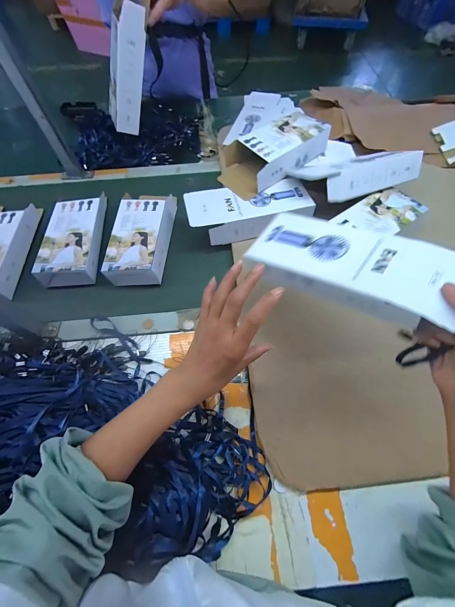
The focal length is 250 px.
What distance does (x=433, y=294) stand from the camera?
252 mm

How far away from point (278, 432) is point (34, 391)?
0.367 metres

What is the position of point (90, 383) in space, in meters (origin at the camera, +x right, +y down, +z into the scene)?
(-0.211, 0.124, 0.389)

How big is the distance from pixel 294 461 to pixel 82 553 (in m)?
0.263

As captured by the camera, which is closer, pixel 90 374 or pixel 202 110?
pixel 90 374

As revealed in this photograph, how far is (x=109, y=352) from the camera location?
0.434m

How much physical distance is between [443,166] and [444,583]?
2.601 ft

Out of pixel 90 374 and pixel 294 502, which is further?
pixel 90 374

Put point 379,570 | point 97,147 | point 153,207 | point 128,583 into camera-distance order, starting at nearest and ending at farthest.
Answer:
1. point 128,583
2. point 379,570
3. point 153,207
4. point 97,147

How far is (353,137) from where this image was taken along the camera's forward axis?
25.88 inches

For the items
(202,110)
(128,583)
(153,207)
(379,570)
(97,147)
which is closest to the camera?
(128,583)

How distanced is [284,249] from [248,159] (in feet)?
1.068

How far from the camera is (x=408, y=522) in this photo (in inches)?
12.70

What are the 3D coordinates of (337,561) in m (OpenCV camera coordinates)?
(0.142, 0.332, 0.325)

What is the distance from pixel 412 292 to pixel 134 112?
2.216ft

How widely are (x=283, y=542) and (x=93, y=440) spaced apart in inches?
11.08

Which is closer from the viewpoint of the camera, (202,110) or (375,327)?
(375,327)

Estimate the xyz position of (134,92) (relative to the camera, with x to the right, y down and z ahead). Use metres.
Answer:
(-0.206, -0.469, 0.560)

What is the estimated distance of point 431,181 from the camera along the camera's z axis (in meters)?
0.638

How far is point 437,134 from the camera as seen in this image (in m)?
0.668

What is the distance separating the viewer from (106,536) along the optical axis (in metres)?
0.274

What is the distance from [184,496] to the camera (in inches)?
12.44

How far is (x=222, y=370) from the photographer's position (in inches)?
10.96
